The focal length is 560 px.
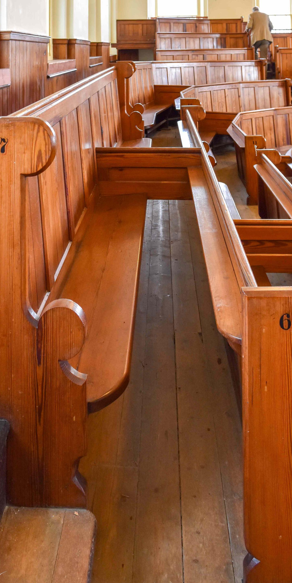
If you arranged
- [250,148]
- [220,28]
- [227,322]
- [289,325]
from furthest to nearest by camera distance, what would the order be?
[220,28] → [250,148] → [227,322] → [289,325]

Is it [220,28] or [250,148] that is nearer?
[250,148]

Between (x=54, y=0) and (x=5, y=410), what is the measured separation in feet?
26.7

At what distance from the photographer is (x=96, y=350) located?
5.08 feet

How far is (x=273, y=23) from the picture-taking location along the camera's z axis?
1581cm

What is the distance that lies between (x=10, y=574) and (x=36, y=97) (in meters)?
5.37

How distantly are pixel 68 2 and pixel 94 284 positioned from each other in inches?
299

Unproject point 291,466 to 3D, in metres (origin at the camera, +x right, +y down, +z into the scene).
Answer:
(0.30, 0.36, 1.18)

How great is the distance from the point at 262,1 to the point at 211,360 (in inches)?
639

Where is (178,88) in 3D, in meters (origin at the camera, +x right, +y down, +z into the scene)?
(0.43, -2.69, 7.25)

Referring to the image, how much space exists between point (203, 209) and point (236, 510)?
1.15 m

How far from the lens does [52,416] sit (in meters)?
1.33

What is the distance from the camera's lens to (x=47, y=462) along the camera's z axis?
4.46ft

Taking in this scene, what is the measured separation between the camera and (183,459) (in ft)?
5.74

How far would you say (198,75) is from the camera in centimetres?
796

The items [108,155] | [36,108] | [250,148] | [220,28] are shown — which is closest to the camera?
[36,108]

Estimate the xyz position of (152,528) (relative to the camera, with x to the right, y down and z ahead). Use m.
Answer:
(0.02, 0.61, 1.49)

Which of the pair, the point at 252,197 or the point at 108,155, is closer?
the point at 108,155

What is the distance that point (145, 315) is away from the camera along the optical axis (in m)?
2.70

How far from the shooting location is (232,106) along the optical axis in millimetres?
6960

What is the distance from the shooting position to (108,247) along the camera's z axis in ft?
7.24

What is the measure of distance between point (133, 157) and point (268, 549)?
2.03m

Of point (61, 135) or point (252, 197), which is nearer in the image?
point (61, 135)
